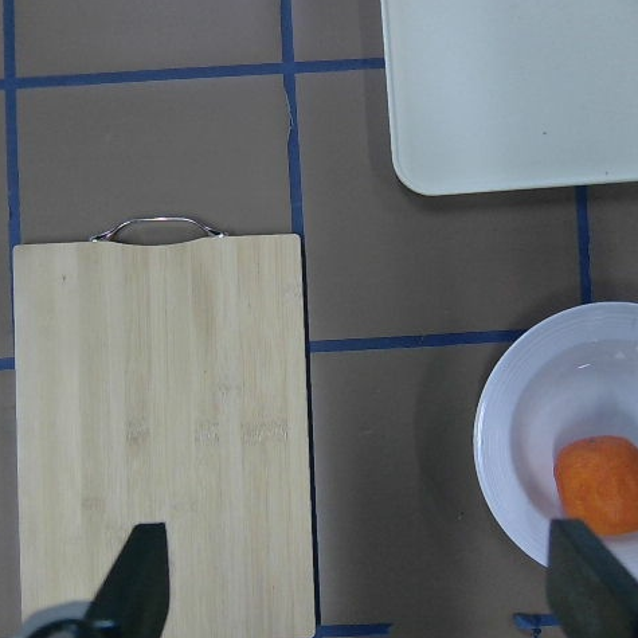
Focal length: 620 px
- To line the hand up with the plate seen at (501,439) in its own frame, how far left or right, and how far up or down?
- 6.0 in to the right, then 3.1 in down
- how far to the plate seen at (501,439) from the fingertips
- 15.0 in
